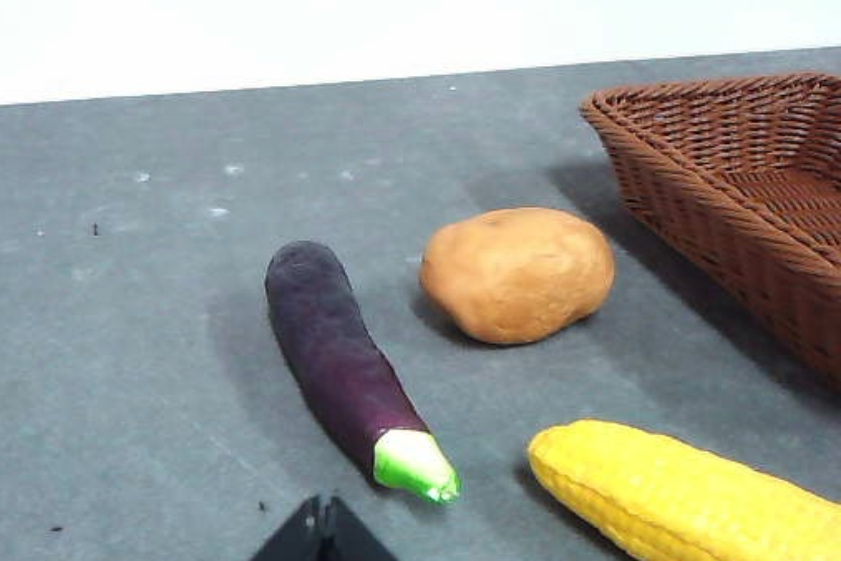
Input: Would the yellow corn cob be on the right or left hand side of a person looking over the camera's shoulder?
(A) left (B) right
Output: (B)
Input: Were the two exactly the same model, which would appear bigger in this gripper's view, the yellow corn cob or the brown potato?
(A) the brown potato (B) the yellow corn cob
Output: (B)
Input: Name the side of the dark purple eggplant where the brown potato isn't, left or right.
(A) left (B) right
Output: (A)
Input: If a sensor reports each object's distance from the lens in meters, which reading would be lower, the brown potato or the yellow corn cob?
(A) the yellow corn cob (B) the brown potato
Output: (A)
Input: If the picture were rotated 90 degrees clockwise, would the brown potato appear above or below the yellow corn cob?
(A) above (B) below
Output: (A)
